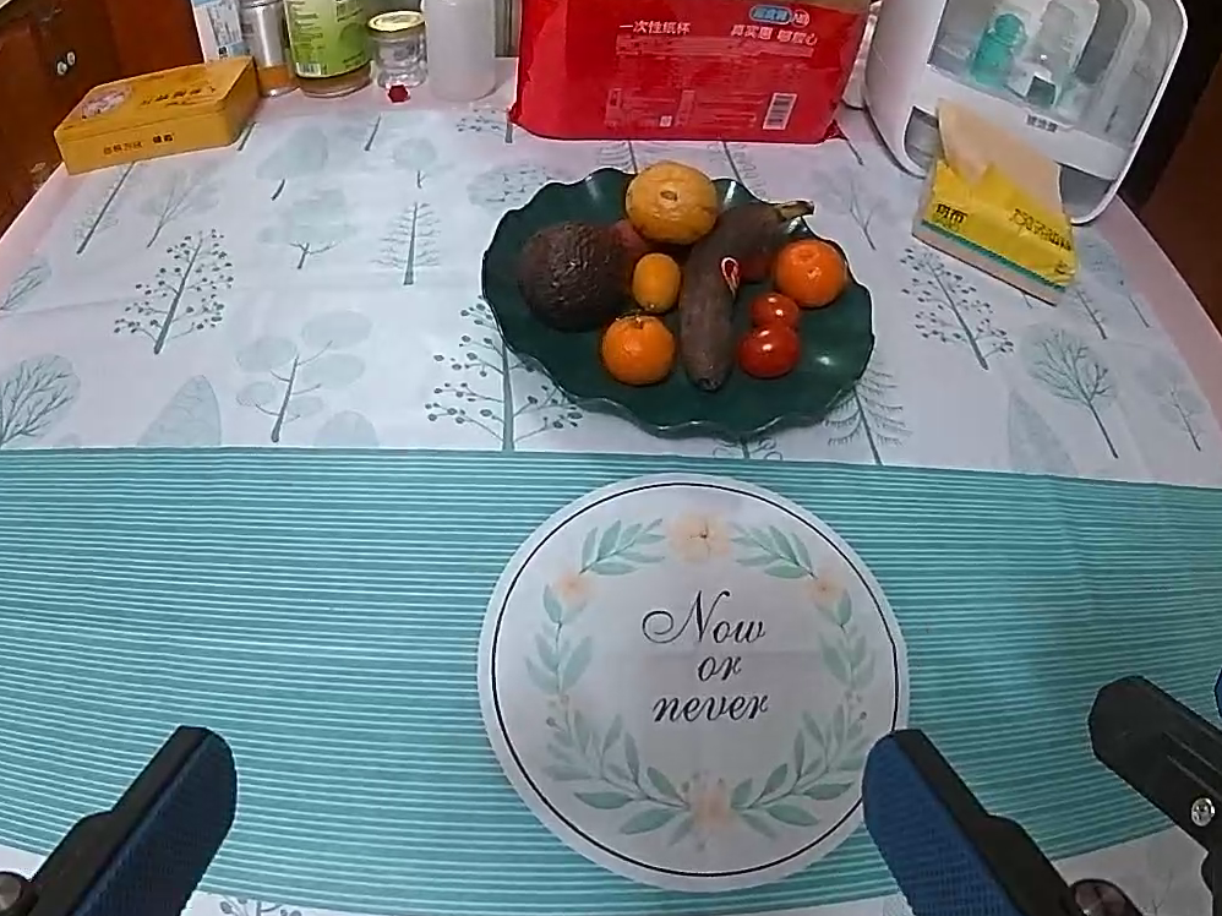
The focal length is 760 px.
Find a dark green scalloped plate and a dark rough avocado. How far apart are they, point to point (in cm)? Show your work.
Dark green scalloped plate: at (745, 408), depth ≈ 39.6 cm
Dark rough avocado: at (576, 270), depth ≈ 39.1 cm
Gap in the image plane ≈ 11.8 cm
Depth gap = 39.6 - 39.1 = 0.5 cm
Total distance = √(gap in the image plane² + depth gap²) = √(11.8² + 0.5²) = 11.8 cm
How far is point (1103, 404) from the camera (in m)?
0.43
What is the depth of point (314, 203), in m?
0.51
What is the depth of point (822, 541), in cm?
36.7
